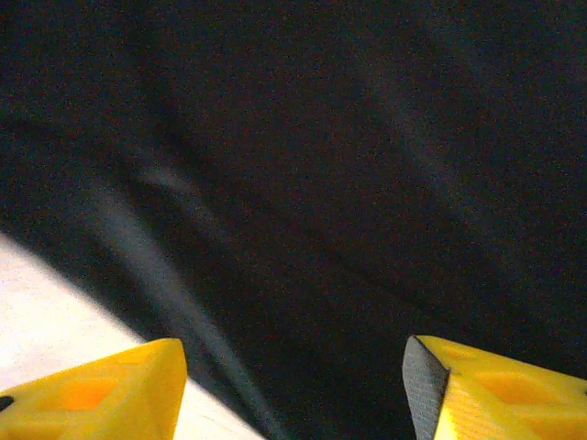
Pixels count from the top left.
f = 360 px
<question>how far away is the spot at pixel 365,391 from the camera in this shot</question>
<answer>16.2 cm</answer>
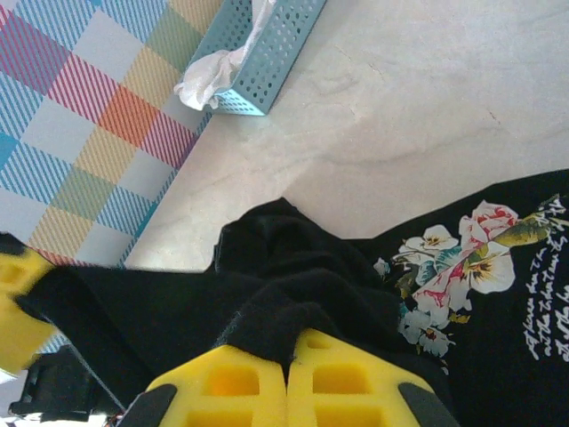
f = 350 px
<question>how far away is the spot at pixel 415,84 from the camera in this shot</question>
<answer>40.0 cm</answer>
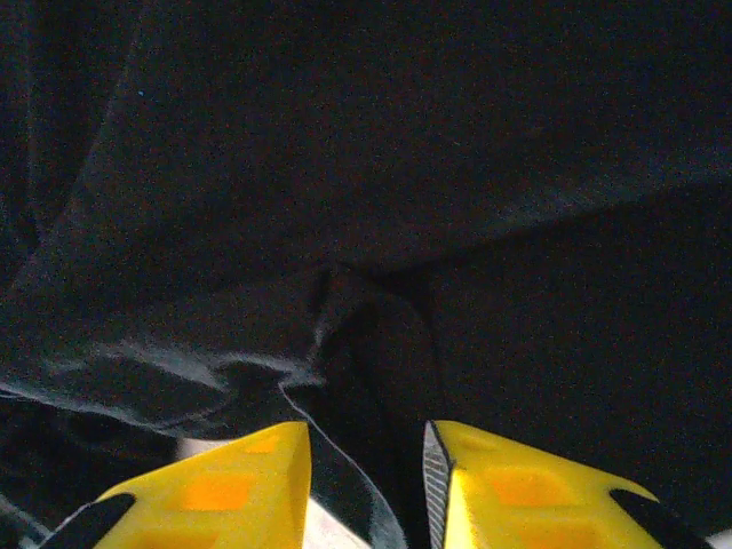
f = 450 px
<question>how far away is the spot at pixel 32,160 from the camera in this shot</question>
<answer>21.3 cm</answer>
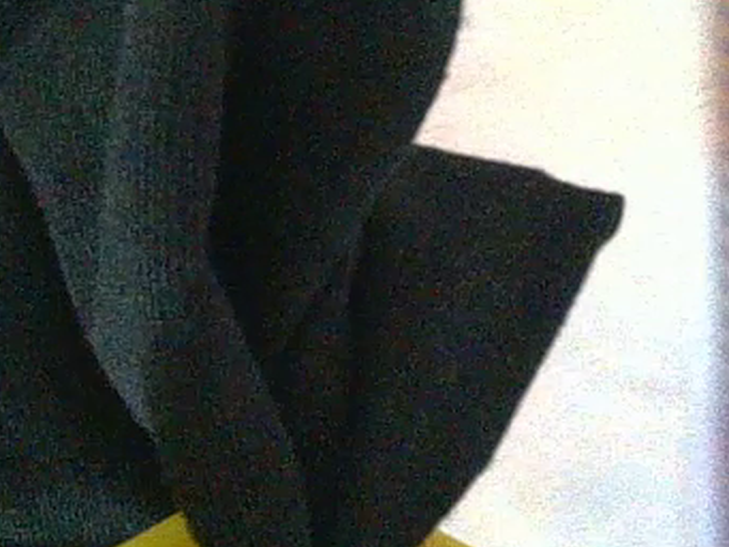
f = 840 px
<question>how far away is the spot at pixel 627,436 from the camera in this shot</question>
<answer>23.8 cm</answer>
